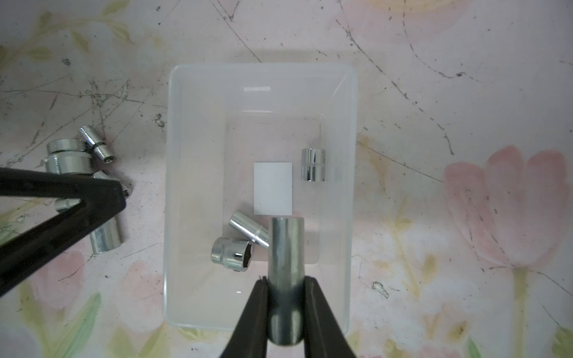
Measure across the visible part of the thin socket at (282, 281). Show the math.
Actual size: about 1.5 cm
Edges: (268, 281), (303, 281)
Size in pixels = 303 - 268 = 35 px
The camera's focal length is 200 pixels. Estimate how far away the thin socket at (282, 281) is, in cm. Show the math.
Depth = focal length * actual size / size in pixels = 200 * 1.5 / 35 = 8.6 cm
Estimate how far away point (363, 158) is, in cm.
18.1
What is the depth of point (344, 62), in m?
0.181
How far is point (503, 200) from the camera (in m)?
0.175
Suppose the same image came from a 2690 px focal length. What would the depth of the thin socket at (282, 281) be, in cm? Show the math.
Depth = focal length * actual size / size in pixels = 2690 * 1.5 / 35 = 115.3 cm
